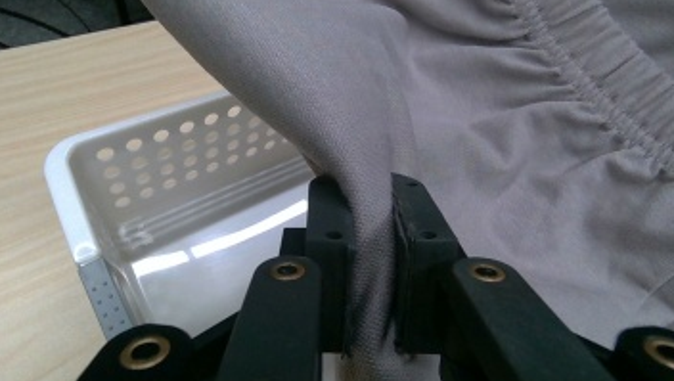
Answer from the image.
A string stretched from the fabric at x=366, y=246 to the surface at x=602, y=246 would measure 14.1cm.
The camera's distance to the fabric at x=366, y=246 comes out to 9.2cm.
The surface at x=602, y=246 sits 18.1cm from the camera.
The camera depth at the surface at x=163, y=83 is 33.5cm.
